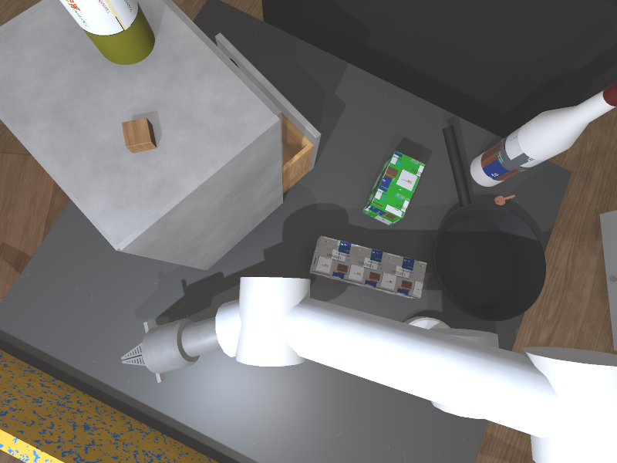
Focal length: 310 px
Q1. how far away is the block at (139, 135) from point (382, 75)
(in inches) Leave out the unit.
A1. 38.2

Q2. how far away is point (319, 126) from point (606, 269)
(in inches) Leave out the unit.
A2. 65.6

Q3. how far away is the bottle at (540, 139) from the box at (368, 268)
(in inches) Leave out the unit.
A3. 14.2

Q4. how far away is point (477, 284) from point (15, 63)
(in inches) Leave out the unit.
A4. 31.5

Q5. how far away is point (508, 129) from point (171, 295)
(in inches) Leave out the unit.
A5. 43.9

